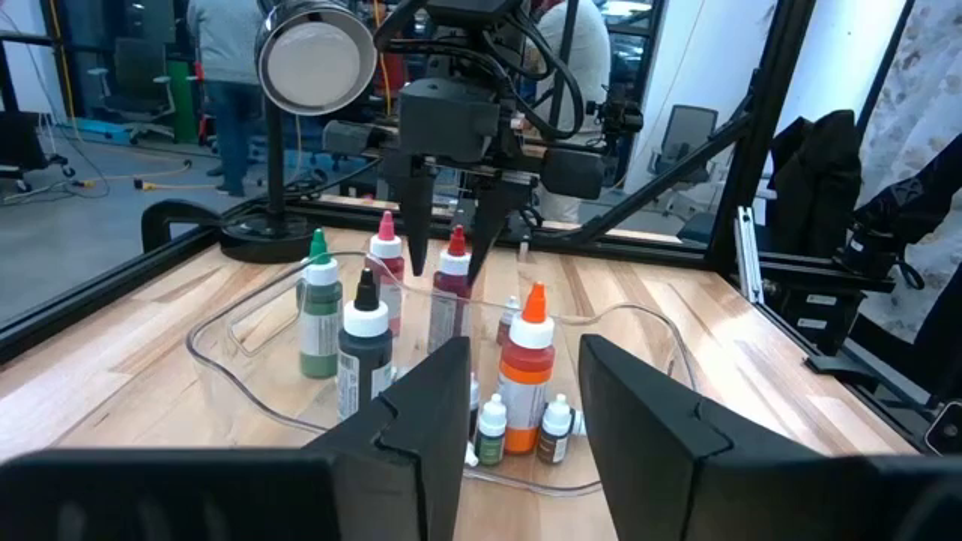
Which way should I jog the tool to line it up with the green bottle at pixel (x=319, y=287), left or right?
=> left
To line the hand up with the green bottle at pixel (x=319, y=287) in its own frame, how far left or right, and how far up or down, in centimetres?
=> left 13.6 cm and down 7.8 cm
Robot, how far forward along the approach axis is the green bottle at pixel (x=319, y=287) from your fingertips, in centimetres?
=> about 24.4 cm
